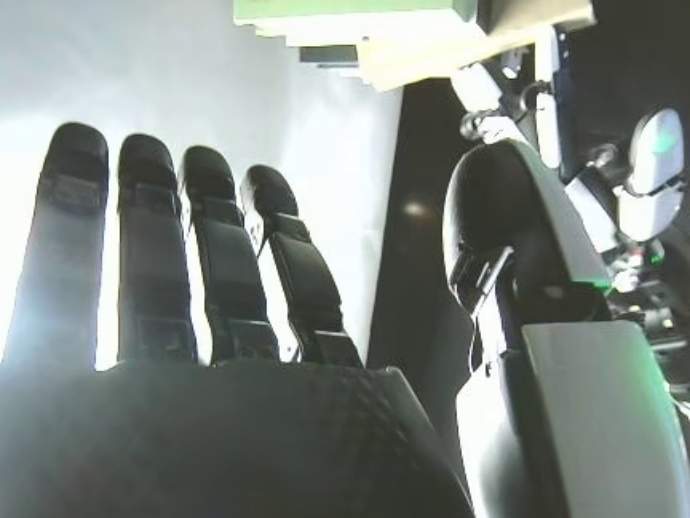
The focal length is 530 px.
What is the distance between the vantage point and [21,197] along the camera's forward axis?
1.387 ft

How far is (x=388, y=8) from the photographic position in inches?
14.01

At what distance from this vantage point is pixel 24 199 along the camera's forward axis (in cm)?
42.4

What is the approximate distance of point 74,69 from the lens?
451 mm

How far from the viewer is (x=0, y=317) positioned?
41.1 centimetres

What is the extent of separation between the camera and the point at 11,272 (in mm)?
418

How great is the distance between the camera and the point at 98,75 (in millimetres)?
467

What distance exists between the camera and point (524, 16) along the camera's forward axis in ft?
1.285

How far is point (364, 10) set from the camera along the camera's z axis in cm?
36.1
